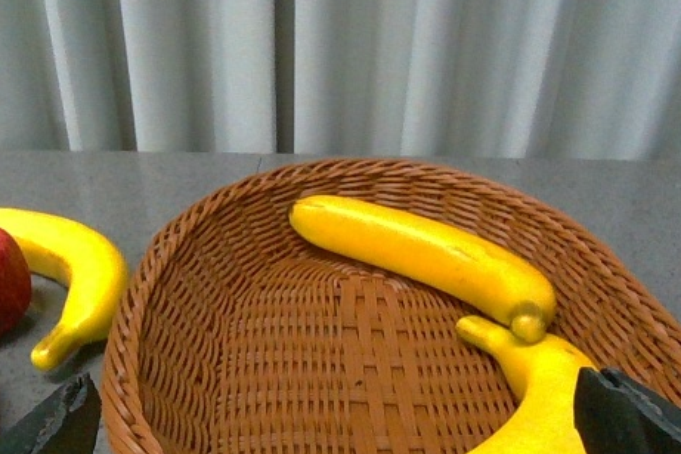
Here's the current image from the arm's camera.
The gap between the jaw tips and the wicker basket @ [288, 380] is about 0.222 m.
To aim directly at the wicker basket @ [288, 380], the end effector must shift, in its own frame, down.
